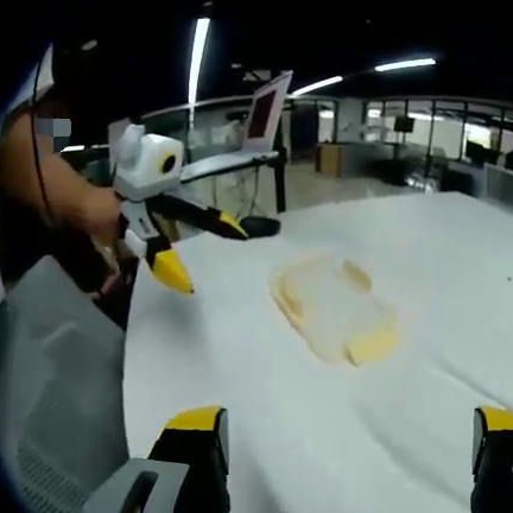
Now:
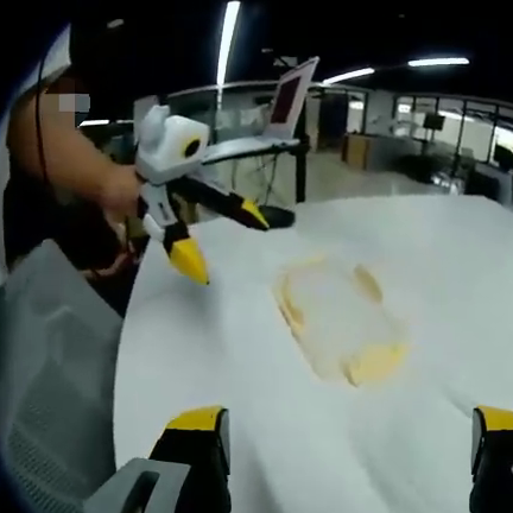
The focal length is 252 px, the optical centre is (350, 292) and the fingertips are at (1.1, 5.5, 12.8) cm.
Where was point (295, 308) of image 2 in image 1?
[293, 301]
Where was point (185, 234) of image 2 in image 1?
[167, 246]
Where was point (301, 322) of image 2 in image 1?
[299, 314]
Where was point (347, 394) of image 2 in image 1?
[348, 374]
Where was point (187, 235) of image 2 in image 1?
[168, 247]
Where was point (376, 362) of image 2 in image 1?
[373, 343]
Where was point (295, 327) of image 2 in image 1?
[294, 319]
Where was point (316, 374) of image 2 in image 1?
[318, 358]
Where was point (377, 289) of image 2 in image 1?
[365, 279]
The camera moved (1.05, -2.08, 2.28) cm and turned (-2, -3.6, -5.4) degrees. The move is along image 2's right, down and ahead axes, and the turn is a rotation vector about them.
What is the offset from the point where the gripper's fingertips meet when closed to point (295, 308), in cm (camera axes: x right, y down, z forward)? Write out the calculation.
Same point in image 1: (293, 301)
Lens distortion: small
Corrected for the turn = (293, 301) rotated by (2, 3.6, 5.4) degrees = (309, 288)
Disparity in y = 288 − 308 = -20 px
Pixels from centre = 288 − 292 = -4 px
Depth = (focal length × move down − pixels from centre × move ahead) ÷ disparity = (252 × (-2.08) − (-4) × 2.28) ÷ (-20) = (-524.16 − (-9.12)) ÷ (-20) = -515.04 ÷ (-20) = 25.8 cm
Right of the camera = (x − centre x) × depth ÷ focal length = (295 − 350) × 25.8 ÷ 252 = -5.6 cm
Down from the camera = (y − centre y) × depth ÷ focal length = (308 − 292) × 25.8 ÷ 252 = 1.6 cm
Offset = (right, down, depth) − fingertips = (-5.6, 1.6, 25.8) − (1.1, 5.5, 12.8) = (-6.7, -3.9, 13.0) cm
If I closed now, would that point be between the fingertips? no
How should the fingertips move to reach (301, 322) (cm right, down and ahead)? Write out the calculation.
Same point in image 1: (299, 314)
Lens distortion: small
Corrected for the turn = (299, 314) rotated by (2, 3.6, 5.4) degrees = (314, 301)
Disparity in y = 301 − 322 = -21 px
Pixels from centre = 301 − 292 = 9 px
Depth = (focal length × move down − pixels from centre × move ahead) ÷ disparity = (252 × (-2.08) − 9 × 2.28) ÷ (-21) = (-524.16 − 20.52) ÷ (-21) = -544.68 ÷ (-21) = 25.9 cm
Right of the camera = (x − centre x) × depth ÷ focal length = (301 − 350) × 25.9 ÷ 252 = -5.0 cm
Down from the camera = (y − centre y) × depth ÷ focal length = (322 − 292) × 25.9 ÷ 252 = 3.1 cm
Offset = (right, down, depth) − fingertips = (-5.0, 3.1, 25.9) − (1.1, 5.5, 12.8) = (-6.1, -2.4, 13.1) cm
If I closed now, would that point be between the fingertips? no
